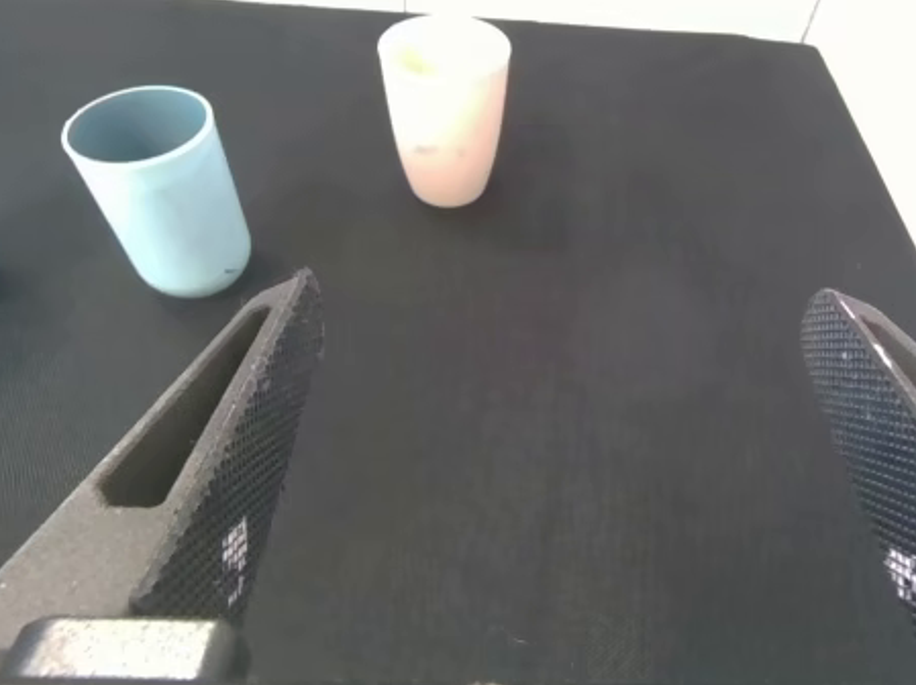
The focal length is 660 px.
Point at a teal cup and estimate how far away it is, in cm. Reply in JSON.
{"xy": [164, 186], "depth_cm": 32.5}
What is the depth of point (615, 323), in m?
0.396
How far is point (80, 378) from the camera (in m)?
0.353
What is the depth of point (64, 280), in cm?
39.7
